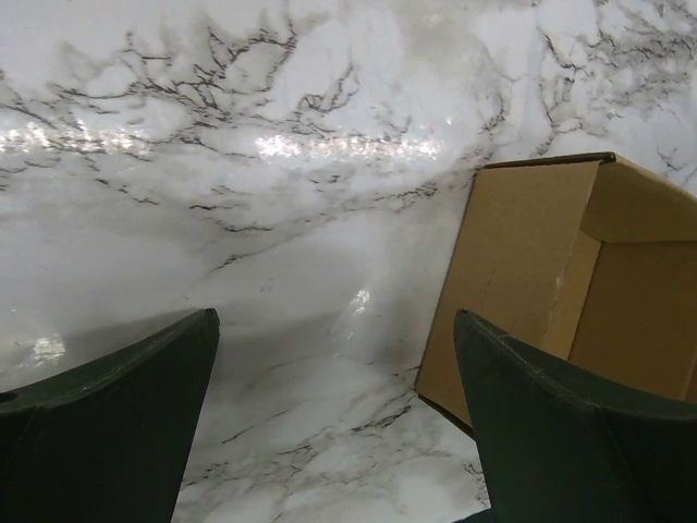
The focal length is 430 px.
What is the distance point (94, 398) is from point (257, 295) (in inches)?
3.23

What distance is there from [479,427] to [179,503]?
11.6cm

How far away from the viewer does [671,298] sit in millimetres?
206

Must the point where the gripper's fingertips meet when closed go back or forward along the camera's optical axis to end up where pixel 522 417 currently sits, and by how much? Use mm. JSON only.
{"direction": "back", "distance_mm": 58}

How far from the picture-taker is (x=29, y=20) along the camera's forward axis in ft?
0.394

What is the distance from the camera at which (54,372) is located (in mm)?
135

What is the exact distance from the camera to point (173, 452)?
0.115 meters

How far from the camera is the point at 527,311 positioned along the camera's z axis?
0.499ft

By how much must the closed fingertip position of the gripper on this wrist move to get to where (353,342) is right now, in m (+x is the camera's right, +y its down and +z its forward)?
(0.007, 0.013, 0.032)

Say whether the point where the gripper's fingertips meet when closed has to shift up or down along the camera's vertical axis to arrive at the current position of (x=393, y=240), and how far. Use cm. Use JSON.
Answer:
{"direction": "up", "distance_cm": 3.0}

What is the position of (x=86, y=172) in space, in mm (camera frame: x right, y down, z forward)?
(-82, -29, 131)

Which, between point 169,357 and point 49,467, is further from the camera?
point 169,357

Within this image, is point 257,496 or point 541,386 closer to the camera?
point 541,386

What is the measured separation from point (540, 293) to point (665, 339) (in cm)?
10.6

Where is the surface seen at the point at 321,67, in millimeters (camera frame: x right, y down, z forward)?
(-11, -74, 158)

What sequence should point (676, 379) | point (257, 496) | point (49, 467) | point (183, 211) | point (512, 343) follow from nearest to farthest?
point (49, 467) < point (512, 343) < point (183, 211) < point (257, 496) < point (676, 379)

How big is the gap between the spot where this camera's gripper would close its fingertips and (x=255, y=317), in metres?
0.032

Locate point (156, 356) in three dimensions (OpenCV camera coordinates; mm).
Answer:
(-48, 22, 105)

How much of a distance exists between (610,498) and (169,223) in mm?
137

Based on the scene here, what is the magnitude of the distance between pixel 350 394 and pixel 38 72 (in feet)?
0.512

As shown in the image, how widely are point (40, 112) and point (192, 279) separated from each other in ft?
0.217

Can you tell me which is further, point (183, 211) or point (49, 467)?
point (183, 211)

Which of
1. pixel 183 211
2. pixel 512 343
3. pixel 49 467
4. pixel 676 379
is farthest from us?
pixel 676 379

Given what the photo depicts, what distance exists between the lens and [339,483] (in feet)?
0.616

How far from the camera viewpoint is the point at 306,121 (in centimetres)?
15.9

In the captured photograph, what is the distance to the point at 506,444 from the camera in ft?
0.330

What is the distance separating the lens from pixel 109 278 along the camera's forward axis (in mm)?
138
